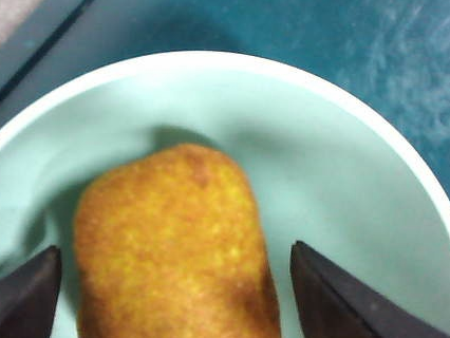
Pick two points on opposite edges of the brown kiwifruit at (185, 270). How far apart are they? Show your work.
Actual size ≈ 4.5 cm
Opposite edges: (80, 276), (270, 266)
Size in pixels = √((270 − 80)² + (276 − 266)²) = 190 px
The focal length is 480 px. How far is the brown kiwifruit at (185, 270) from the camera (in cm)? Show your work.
Depth = focal length × actual size / size in pixels = 480 × 4.5 / 190 = 11.4 cm
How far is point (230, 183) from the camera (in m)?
0.116
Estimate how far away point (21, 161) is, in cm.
11.6
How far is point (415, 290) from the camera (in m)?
0.119
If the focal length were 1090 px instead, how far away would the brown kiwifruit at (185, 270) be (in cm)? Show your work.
Depth = focal length × actual size / size in pixels = 1090 × 4.5 / 190 = 25.8 cm
